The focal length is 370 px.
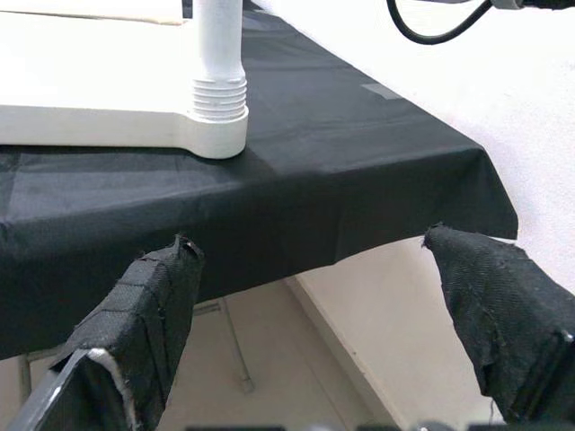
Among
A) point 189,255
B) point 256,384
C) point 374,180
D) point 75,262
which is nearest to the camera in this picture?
point 189,255

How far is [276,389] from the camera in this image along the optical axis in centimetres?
82.3

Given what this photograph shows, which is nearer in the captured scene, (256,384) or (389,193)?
(389,193)

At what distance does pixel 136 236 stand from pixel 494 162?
39.5 cm

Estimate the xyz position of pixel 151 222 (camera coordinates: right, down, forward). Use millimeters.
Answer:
(-96, 4, 255)

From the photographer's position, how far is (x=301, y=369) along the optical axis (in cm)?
86.2

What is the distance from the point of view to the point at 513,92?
38.9 centimetres

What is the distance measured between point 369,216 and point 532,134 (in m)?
0.200

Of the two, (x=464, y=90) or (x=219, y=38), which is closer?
(x=219, y=38)

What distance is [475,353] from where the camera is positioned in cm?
8.1

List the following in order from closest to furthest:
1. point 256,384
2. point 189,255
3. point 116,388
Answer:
1. point 116,388
2. point 189,255
3. point 256,384

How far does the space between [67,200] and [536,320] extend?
0.263 m

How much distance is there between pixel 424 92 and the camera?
498 mm

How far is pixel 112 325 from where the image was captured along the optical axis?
0.065 m

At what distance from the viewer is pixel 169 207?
26.2 cm

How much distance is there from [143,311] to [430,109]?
50.4cm

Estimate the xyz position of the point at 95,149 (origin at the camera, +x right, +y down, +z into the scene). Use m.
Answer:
(-0.155, -0.053, 0.292)

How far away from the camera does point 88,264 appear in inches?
9.57

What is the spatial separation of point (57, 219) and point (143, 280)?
19.4cm

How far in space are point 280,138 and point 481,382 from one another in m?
0.305

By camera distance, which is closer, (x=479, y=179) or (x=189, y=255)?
(x=189, y=255)

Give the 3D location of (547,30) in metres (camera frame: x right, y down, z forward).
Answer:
(0.248, -0.179, 0.348)

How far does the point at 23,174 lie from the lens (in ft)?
0.843
